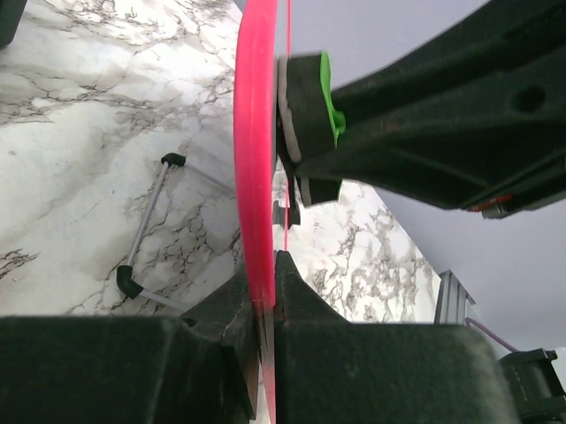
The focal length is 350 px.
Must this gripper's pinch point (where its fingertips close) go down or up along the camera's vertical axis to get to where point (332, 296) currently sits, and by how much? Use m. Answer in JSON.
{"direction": "down", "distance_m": 0.079}

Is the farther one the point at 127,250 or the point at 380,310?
the point at 380,310

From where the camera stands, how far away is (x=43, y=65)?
30.1 centimetres

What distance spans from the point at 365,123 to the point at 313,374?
10.9 cm

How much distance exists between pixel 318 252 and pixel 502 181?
1.063 feet

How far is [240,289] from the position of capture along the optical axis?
101 mm

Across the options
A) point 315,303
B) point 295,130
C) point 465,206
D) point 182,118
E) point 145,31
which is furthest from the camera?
point 145,31

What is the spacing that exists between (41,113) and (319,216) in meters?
0.34

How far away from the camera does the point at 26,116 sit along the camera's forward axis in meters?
0.27

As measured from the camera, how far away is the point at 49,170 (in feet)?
0.85

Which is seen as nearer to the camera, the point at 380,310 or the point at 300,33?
the point at 380,310

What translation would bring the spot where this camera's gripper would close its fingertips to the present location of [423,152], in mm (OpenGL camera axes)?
(59, 43, 18)

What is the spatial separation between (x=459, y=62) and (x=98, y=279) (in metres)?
0.25

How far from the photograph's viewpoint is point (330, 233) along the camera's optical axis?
0.49 m

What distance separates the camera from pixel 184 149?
14.54 inches

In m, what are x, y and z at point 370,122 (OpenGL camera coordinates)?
(0.031, 0.034, -0.125)

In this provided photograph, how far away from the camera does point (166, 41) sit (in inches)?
17.57

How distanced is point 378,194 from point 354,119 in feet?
1.83

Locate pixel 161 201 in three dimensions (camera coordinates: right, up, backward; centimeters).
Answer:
(-11.3, 1.3, -31.6)

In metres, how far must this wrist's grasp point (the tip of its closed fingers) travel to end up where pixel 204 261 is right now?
0.18

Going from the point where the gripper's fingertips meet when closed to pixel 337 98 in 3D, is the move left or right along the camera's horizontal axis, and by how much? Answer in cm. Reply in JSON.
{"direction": "right", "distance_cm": 2.6}

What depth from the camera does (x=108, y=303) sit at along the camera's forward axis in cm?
24.1

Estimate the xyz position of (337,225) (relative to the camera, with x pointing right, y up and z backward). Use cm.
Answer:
(7.7, -1.4, -51.2)

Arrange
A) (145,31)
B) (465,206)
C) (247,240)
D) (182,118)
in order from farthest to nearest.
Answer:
(145,31) > (182,118) > (465,206) > (247,240)

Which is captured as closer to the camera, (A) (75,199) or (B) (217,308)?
(B) (217,308)

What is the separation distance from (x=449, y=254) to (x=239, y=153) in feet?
2.44

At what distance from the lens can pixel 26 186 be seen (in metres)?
0.24
